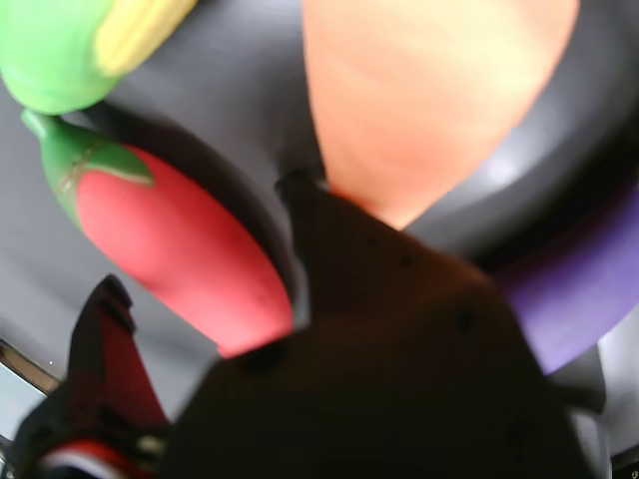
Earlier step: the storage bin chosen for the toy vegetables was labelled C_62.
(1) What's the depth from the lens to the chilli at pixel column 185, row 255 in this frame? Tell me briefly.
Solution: 12.5 centimetres, roughly.
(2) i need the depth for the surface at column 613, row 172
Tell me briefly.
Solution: The surface at column 613, row 172 sits about 10.4 centimetres away.
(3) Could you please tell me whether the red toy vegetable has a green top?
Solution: Yes, the red toy vegetable has a green top.
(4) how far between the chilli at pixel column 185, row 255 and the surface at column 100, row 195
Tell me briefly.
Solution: Around 3.2 centimetres, point to point.
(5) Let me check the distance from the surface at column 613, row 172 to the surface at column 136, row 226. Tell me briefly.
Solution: About 14.7 centimetres.
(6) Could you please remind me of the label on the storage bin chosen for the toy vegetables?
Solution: C_62
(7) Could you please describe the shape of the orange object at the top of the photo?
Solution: It is a tapered shape, wide at the top and narrowing to a point.
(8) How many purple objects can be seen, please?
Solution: Just one
